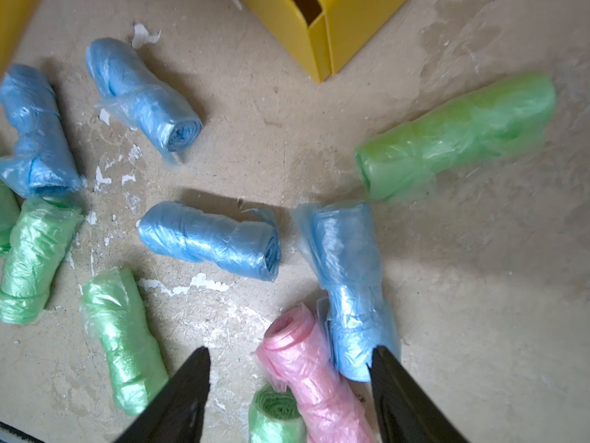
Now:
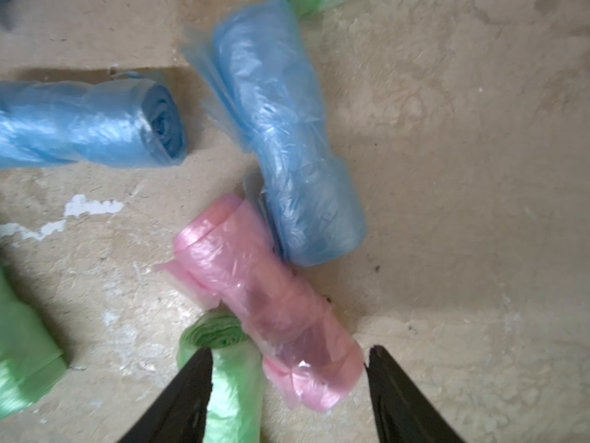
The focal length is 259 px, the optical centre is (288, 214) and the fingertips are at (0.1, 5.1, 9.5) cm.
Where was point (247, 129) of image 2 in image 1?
[326, 279]
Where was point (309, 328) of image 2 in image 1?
[346, 428]
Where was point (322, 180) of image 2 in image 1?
[372, 327]
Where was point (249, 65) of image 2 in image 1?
[335, 245]
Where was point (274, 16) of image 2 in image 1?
[357, 218]
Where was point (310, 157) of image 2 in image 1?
[366, 309]
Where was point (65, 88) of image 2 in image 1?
[220, 226]
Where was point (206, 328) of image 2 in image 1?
[269, 394]
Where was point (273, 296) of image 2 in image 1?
[323, 397]
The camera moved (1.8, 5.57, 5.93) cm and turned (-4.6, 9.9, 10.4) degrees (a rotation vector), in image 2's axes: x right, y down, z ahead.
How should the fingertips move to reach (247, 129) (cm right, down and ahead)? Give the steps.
In image 1: (326, 279)
Lens distortion: small, but non-square pixels can throw off triangulation
Depth by eye ~ 11.0 cm
Right of the camera ~ -1.8 cm
Down from the camera ~ -3.3 cm
Offset = (right, down, depth) - fingertips = (-1.8, -3.3, 11.0) - (0.1, 5.1, 9.5) = (-1.9, -8.4, 1.5) cm
If I closed now, would that point be between the fingertips? no
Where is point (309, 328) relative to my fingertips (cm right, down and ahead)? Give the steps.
In image 1: (346, 428)
Lens distortion: small, but non-square pixels can throw off triangulation
Depth by eye ~ 11.9 cm
Right of the camera ~ 0.9 cm
Down from the camera ~ 4.9 cm
Offset = (right, down, depth) - fingertips = (0.9, 4.9, 11.9) - (0.1, 5.1, 9.5) = (0.8, -0.2, 2.4) cm
If I closed now, would that point be between the fingertips? no
